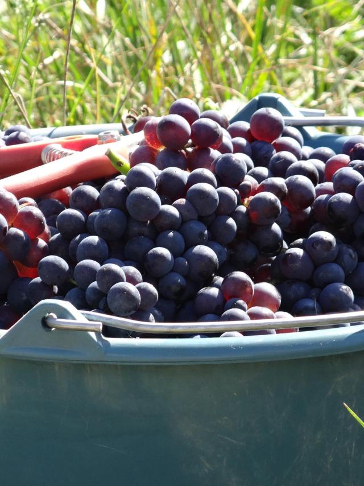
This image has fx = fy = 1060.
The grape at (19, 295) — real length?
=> 1.6 centimeters
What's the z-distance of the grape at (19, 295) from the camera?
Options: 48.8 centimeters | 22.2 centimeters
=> 48.8 centimeters
